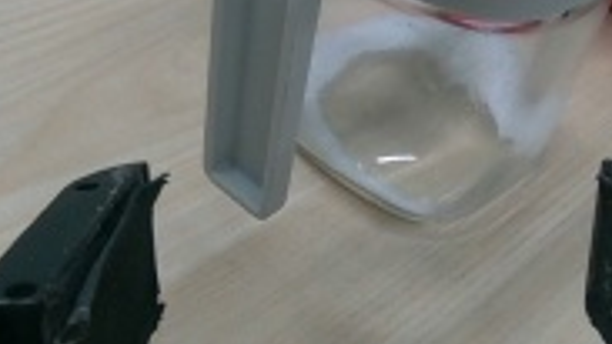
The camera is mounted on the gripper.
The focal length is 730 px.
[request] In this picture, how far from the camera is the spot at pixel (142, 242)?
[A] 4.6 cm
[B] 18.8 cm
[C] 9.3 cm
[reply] C
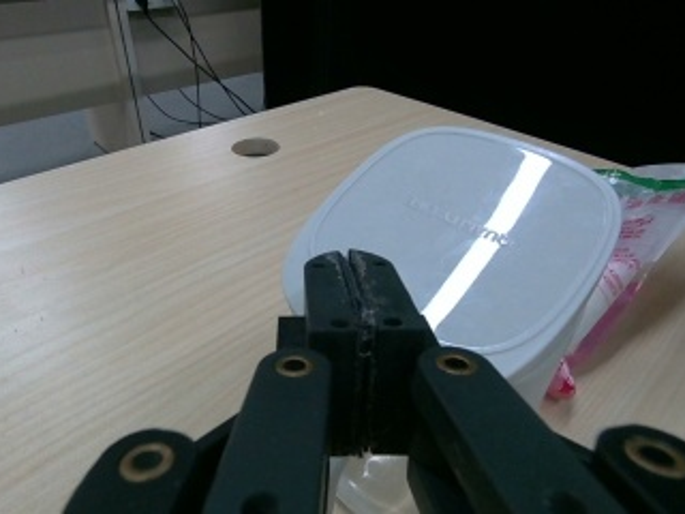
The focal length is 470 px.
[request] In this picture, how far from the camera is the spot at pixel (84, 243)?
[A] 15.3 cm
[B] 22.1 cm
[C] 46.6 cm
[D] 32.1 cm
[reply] D
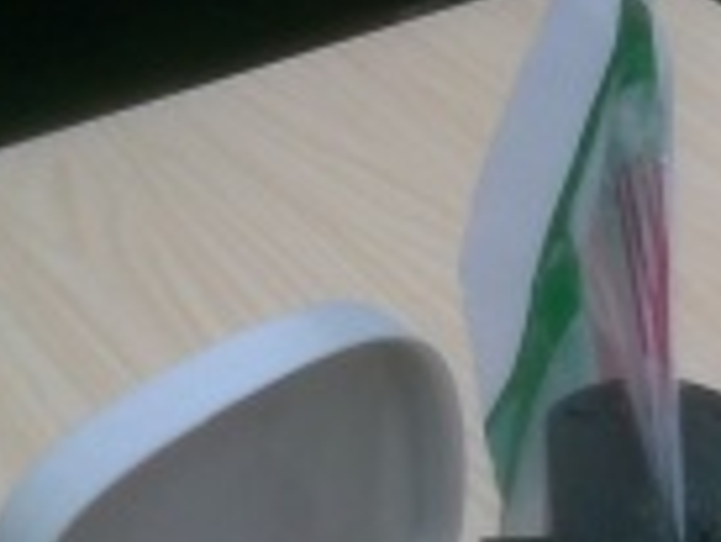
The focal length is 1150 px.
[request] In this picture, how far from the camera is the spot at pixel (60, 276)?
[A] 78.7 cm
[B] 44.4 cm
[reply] B
